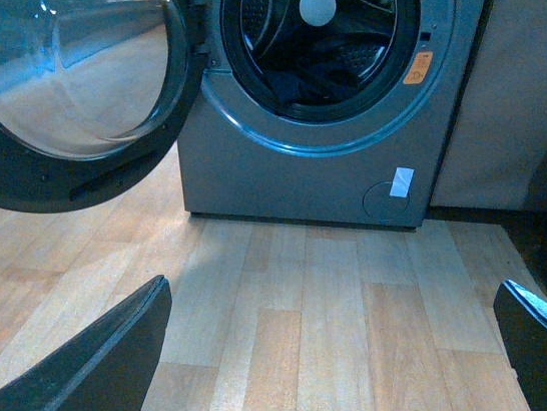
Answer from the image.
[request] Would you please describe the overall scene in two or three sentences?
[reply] A dark grey front-loading laundry machine stands on light wooden planks, with its round door swung open to the left. An orange sticker and a small pale label can be seen on its front. Dark gripper fingers reach in from the lower left and right edges of the view.
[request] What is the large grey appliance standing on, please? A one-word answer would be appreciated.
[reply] Floor
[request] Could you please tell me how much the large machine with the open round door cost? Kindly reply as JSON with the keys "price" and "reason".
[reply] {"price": null, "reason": "The photo doesn't show what the machine cost, so I can't tell."}
[request] Between the wooden floor seen at 414,350 and point 505,233, what's closest to the camera?
[reply] the wooden floor seen at 414,350
